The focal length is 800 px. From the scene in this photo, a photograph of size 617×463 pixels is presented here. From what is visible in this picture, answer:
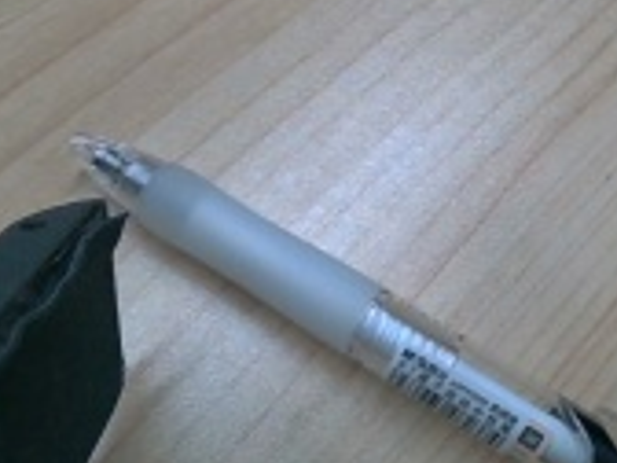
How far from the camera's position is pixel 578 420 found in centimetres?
11.2

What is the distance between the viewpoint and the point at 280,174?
138mm

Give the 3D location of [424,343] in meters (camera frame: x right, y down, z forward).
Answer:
(0.017, 0.016, 0.115)

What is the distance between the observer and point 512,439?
0.365ft

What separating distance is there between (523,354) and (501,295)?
0.010 metres

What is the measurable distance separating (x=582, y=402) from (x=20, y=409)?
0.085 metres

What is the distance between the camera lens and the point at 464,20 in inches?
6.15

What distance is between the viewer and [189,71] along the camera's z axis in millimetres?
146

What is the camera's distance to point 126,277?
0.416 ft

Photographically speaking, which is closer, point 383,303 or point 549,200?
point 383,303

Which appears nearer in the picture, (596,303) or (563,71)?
(596,303)

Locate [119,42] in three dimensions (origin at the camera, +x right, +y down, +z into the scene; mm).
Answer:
(-34, -34, 148)

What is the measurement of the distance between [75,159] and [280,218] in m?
0.036

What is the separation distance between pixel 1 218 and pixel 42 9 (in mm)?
44

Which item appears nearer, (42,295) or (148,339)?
(42,295)

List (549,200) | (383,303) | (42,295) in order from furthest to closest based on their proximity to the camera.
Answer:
1. (549,200)
2. (383,303)
3. (42,295)

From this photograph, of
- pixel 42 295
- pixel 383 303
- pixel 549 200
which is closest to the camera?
pixel 42 295

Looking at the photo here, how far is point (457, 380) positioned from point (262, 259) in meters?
0.034

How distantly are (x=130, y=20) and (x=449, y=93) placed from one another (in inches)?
2.39

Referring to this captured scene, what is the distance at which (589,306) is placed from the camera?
0.130m

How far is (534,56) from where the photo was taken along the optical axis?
0.153 meters

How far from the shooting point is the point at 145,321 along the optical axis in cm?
12.4

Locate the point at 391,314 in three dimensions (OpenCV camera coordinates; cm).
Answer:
(1.2, 1.2, 11.7)
